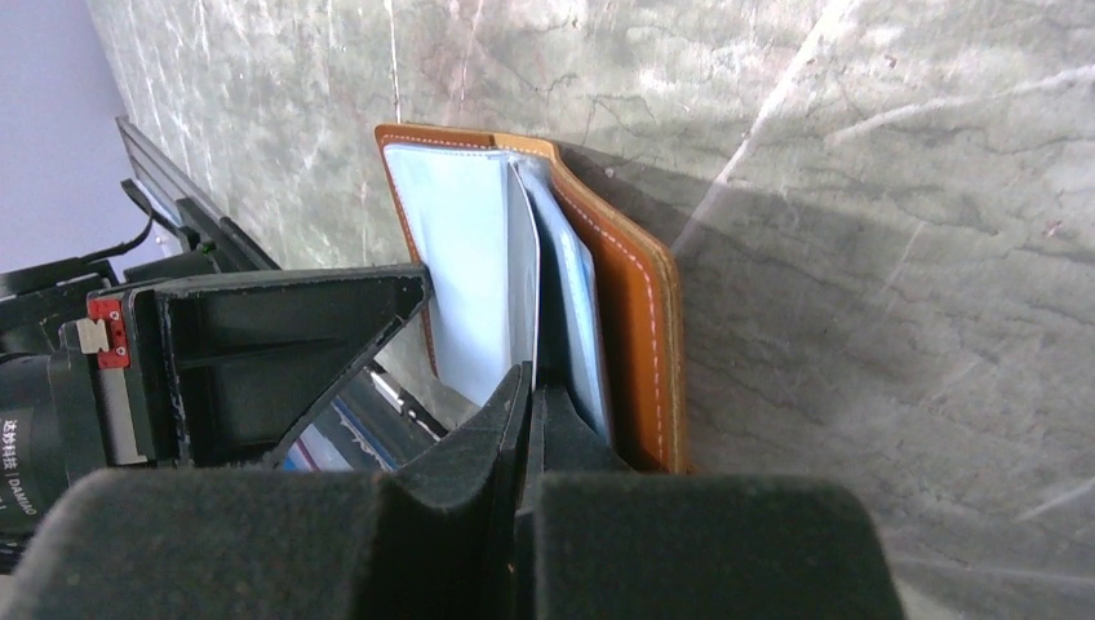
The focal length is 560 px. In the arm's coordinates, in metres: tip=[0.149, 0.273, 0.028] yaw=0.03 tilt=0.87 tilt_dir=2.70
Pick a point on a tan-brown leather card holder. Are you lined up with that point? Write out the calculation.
Tan-brown leather card holder: pixel (633, 258)
Going straight down, the gripper lands at: (587, 349)
Gap right in the picture: about 0.029 m
Gap up in the picture: about 0.044 m
Picture right, in the arm's axes = (cos(yaw), sin(yaw)) = (cos(0.03), sin(0.03)) = (1.000, 0.030)
Picture up, in the arm's axes = (-sin(yaw), cos(yaw)) = (-0.030, 1.000)
Move = gap right * picture right + gap up * picture up = 0.029 * (1.000, 0.030) + 0.044 * (-0.030, 1.000) = (0.028, 0.045) m
New position = tip + move = (0.149, 0.273) + (0.028, 0.045) = (0.177, 0.318) m
Distance to move = sqrt(0.028^2 + 0.045^2) = 0.053 m
Lined up (within 0.02 m)? 0.053 >= 0.02, so no
